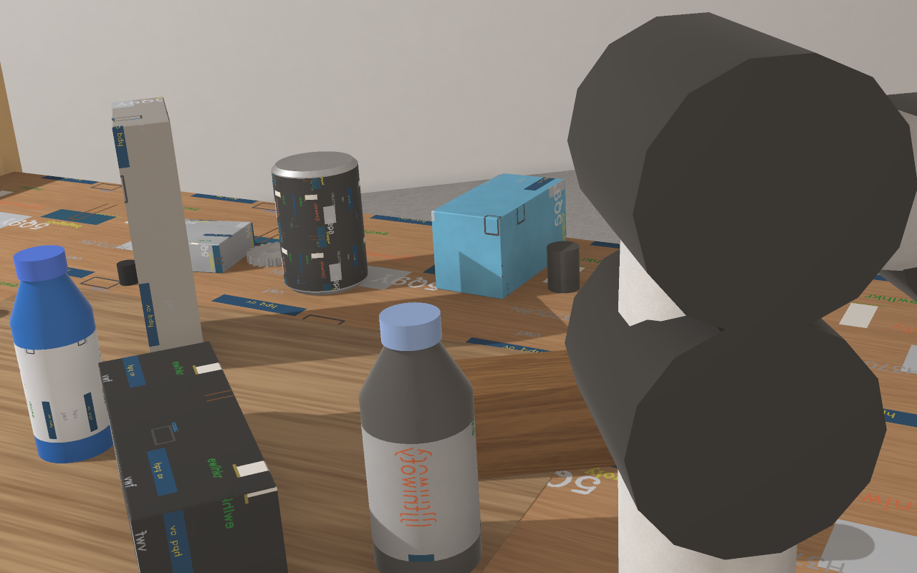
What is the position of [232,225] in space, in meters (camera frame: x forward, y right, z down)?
(1.068, -0.216, -0.059)

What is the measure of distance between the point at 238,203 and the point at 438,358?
748mm

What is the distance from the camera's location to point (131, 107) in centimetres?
81.8

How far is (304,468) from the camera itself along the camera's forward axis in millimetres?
684

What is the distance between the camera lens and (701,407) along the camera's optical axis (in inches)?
14.06

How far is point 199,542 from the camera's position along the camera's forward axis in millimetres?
522

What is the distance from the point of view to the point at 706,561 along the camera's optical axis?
398mm

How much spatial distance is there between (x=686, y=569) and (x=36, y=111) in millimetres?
3792

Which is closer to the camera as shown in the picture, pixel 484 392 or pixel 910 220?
pixel 910 220

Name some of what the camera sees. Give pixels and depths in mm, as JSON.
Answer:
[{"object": "cylinder", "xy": [563, 266], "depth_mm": 924}]

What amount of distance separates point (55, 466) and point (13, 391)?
0.438ft

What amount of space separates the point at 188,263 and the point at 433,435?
1.097ft

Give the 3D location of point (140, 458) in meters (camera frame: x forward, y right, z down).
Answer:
(0.560, -0.160, 0.086)

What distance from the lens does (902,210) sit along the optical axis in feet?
1.118

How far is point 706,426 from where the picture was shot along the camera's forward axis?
360mm

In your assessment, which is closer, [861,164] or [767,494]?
[861,164]

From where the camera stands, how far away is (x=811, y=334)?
352 mm

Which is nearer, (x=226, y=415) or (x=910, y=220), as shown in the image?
(x=910, y=220)
